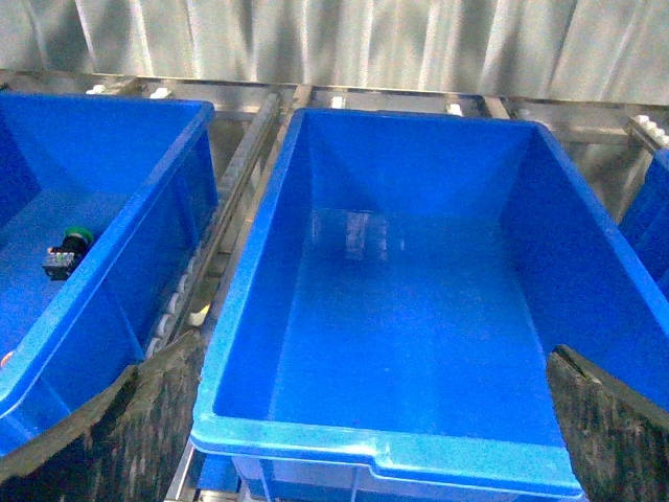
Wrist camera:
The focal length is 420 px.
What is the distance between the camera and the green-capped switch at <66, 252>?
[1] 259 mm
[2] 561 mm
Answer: [2] 561 mm
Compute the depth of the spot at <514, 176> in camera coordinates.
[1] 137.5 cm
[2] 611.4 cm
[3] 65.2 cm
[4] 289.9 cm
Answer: [3] 65.2 cm
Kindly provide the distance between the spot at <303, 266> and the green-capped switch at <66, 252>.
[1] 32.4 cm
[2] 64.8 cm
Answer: [1] 32.4 cm
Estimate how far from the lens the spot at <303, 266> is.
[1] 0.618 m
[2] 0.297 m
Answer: [1] 0.618 m
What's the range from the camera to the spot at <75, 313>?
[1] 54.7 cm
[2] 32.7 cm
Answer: [2] 32.7 cm
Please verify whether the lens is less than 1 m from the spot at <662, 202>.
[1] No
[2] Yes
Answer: [2] Yes
